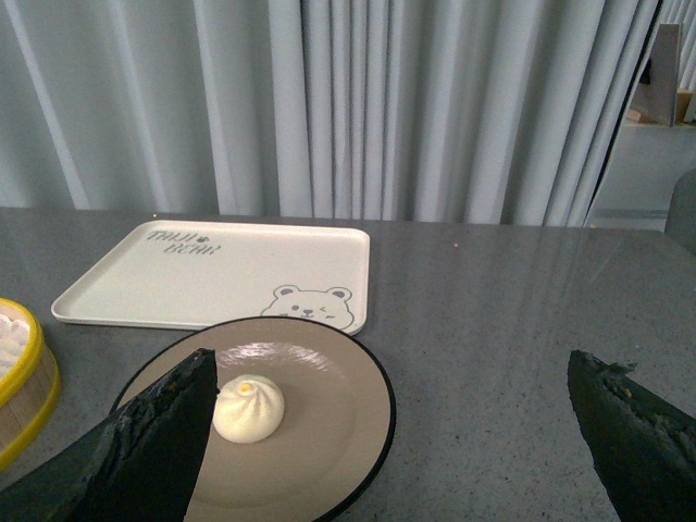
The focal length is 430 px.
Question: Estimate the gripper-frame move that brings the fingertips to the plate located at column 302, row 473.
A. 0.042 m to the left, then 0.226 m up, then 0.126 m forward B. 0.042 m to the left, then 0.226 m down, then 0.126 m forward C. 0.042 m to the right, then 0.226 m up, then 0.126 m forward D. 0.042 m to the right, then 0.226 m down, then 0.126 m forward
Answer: B.

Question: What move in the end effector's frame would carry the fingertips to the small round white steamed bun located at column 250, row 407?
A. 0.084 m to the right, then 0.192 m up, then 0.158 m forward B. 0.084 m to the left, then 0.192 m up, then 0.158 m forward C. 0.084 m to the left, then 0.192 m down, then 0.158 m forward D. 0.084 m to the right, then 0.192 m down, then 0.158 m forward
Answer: C.

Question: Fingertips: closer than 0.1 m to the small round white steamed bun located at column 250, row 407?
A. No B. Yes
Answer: A.

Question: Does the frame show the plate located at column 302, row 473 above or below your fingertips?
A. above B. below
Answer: B.

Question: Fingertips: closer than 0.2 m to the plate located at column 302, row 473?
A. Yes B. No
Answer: B.

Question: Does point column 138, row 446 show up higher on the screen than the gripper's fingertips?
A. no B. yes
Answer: A.

